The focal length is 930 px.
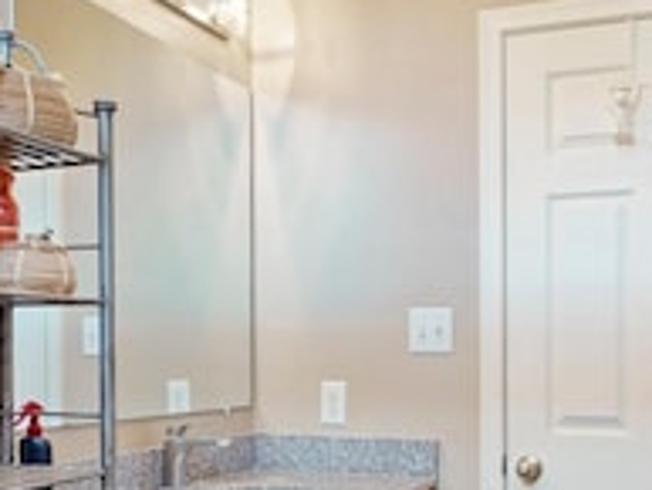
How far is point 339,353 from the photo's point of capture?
101 inches

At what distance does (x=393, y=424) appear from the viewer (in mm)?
2472

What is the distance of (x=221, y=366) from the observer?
8.19ft

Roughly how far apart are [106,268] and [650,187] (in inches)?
51.6

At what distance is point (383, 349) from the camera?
250 centimetres

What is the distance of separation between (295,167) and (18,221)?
102cm

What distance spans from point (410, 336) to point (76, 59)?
41.7 inches

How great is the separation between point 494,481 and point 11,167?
136cm

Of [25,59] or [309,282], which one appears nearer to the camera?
[25,59]

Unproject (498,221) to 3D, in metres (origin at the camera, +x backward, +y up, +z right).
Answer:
(-2.40, 0.05, 0.45)

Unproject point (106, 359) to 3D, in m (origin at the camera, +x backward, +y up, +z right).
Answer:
(-1.76, -0.22, -0.40)

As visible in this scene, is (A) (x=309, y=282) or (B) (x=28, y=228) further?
(A) (x=309, y=282)

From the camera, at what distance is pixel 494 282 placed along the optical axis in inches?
93.8

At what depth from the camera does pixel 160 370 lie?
226cm

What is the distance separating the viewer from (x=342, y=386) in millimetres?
2544

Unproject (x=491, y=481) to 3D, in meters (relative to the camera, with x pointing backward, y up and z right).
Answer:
(-2.33, -0.62, 0.43)

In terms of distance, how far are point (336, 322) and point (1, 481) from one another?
1.24 meters

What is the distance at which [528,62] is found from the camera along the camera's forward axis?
243 centimetres

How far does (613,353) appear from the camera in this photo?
2.25 meters

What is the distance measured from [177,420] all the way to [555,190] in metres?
1.11
